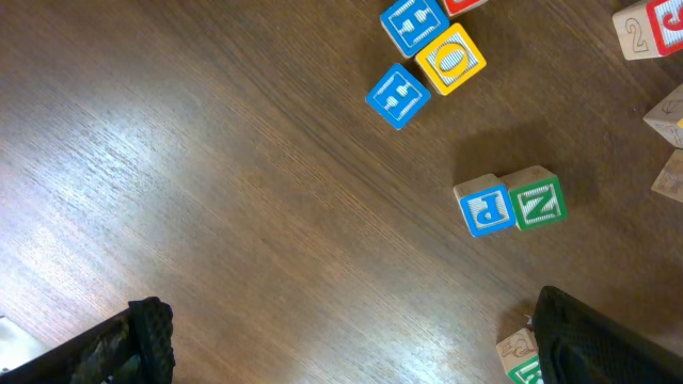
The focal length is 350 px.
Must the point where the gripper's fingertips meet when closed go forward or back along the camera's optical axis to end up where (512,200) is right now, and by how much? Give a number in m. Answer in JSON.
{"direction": "forward", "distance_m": 0.127}

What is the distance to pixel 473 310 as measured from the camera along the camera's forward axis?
0.285 m

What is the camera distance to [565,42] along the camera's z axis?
0.715 feet

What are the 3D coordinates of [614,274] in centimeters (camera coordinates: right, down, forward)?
(20.3, 6.1, 25.6)

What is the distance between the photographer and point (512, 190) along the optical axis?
0.221 metres

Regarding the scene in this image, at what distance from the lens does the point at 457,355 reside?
0.300 m

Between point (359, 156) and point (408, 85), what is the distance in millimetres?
68

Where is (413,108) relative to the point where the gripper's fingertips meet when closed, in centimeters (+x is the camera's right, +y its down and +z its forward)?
(4.5, -8.6, 12.1)

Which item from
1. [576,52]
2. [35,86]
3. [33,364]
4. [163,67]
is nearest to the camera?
[33,364]

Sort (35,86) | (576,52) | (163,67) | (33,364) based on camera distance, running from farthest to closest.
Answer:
(35,86)
(163,67)
(576,52)
(33,364)

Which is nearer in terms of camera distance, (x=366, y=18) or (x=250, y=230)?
(x=366, y=18)

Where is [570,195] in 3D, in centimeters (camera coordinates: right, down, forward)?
(16.2, 0.2, 24.5)

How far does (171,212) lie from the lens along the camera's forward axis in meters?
0.305

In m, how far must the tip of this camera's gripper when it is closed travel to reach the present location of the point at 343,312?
0.222

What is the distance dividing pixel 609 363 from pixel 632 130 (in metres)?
0.227

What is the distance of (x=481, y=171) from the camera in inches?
9.84

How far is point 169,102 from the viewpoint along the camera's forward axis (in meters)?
0.274

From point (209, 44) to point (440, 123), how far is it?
0.586ft

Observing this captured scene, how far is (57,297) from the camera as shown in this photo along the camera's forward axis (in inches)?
14.16

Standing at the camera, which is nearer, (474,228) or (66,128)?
(474,228)

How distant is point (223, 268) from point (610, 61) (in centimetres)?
33.0

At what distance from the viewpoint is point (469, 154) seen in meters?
0.248

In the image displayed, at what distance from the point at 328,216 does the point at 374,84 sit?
0.107 metres

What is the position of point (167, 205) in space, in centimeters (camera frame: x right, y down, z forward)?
(-15.4, 1.1, 30.3)

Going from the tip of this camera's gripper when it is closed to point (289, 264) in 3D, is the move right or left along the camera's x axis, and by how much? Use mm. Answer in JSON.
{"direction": "left", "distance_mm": 44}

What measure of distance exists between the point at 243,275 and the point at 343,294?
0.299 ft
